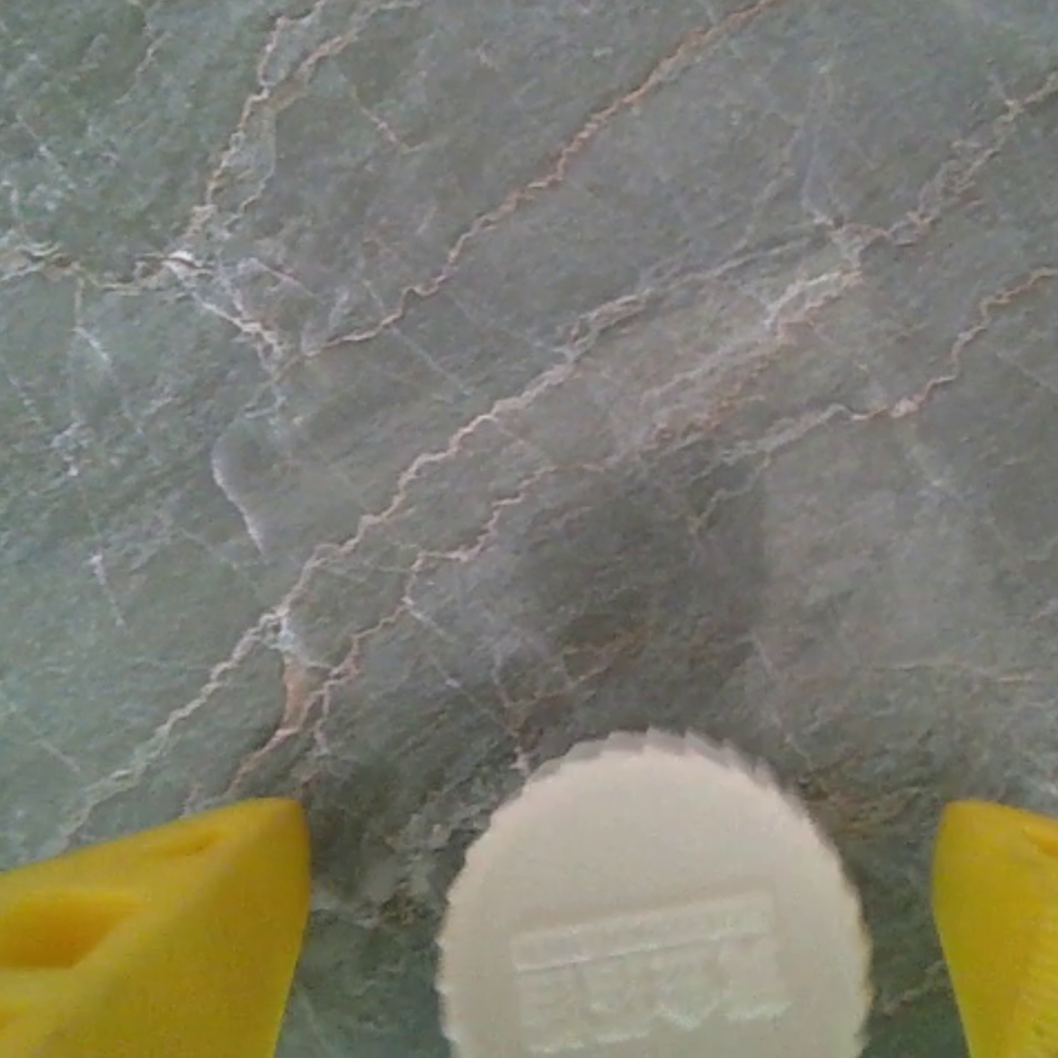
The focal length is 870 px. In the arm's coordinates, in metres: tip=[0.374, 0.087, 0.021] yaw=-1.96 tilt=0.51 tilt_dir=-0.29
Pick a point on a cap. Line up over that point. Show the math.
Cap: pixel (656, 927)
Going straight down, the gripper lands at: (625, 844)
Error right in the image ≈ 0.003 m
Error up in the image ≈ -0.003 m
Image right, in the arm's axes = (cos(yaw), sin(yaw)) = (cos(-1.96), sin(-1.96)) = (-0.379, -0.925)
Image up, in the arm's axes = (-sin(yaw), cos(yaw)) = (0.925, -0.379)
Move = error right * image right + error up * image up = 0.003 * (-0.379, -0.925) + (-0.003) * (0.925, -0.379) = (-0.004, -0.002) m
Goal = tip + move = (0.374, 0.087) + (-0.004, -0.002) = (0.370, 0.085) m
Length of the move = sqrt((-0.004)^2 + (-0.002)^2) = 0.004 m
Lined up to begin with (within 0.02 m)? 0.004 < 0.02, so yes
